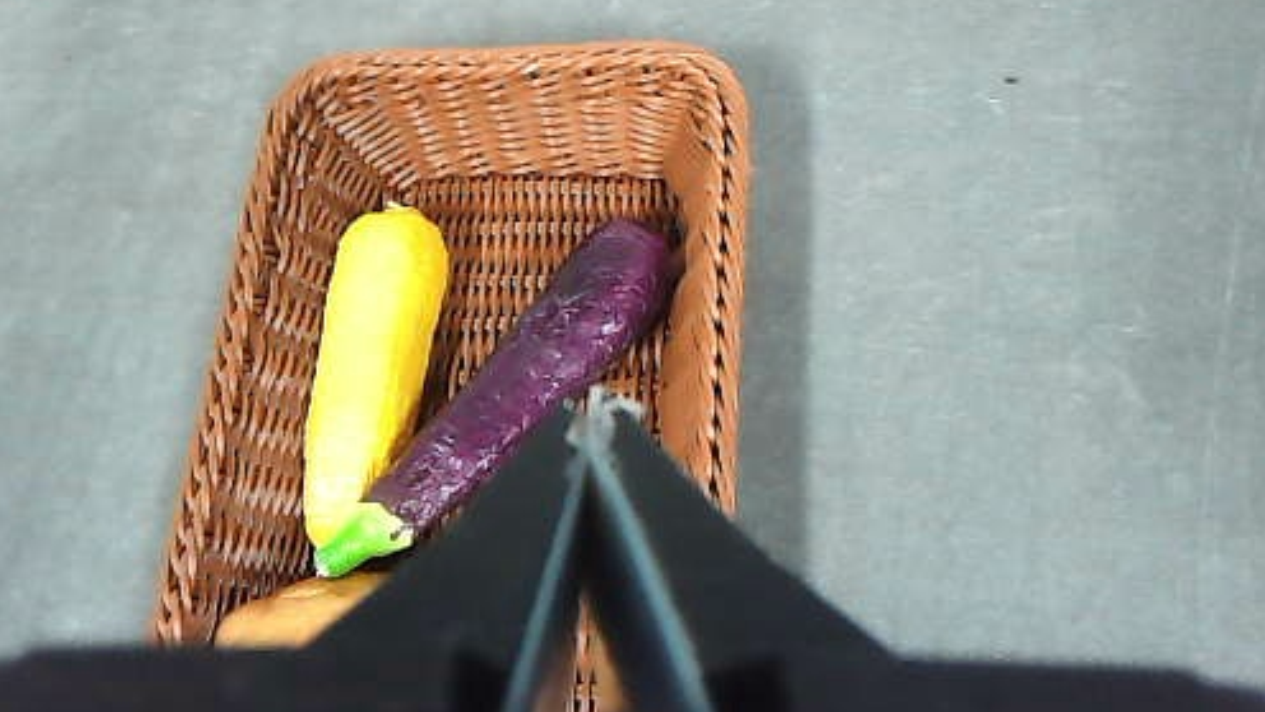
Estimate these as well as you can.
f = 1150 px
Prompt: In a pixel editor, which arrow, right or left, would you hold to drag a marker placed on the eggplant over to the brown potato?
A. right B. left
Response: B

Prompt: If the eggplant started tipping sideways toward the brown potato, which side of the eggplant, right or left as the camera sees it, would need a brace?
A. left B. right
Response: A

